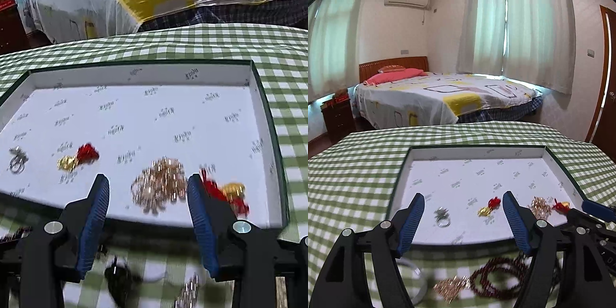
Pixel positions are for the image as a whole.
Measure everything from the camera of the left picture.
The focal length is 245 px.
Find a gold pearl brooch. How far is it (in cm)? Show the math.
Position in the image: (159, 183)
Edges: (132, 199), (184, 171)
Size in pixels = sqrt((184 - 132)^2 + (199 - 171)^2) = 59 px
True size ≈ 4.9 cm
Depth = focal length * true size / size in pixels = 245 * 4.9 / 59 = 20.3 cm
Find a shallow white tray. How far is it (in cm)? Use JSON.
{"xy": [141, 74], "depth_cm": 31.4}
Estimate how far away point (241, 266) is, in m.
0.061
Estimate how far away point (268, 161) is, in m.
0.186
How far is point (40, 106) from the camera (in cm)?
32.2
